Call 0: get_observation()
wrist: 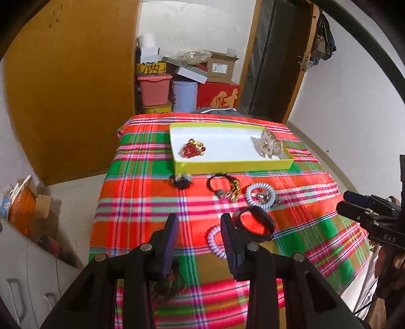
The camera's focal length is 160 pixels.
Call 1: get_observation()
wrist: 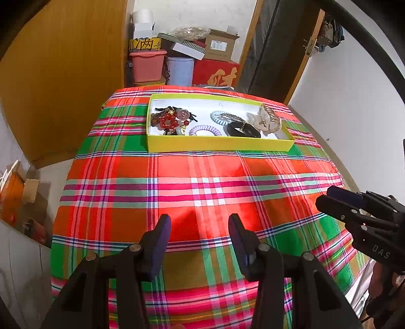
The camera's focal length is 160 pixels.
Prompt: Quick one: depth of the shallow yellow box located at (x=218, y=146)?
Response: 9.5 inches

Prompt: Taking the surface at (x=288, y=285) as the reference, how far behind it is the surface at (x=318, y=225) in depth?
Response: 2.3 inches

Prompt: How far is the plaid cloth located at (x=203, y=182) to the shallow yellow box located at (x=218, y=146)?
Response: 2.7 inches

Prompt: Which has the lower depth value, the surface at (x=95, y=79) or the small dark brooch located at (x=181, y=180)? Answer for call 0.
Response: the small dark brooch located at (x=181, y=180)

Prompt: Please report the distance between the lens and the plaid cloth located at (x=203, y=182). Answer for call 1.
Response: 8.3 inches

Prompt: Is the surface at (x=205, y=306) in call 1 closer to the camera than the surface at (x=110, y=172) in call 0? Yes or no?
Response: yes

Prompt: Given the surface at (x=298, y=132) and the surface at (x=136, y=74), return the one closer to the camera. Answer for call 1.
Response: the surface at (x=298, y=132)

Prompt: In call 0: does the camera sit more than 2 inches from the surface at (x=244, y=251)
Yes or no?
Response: yes

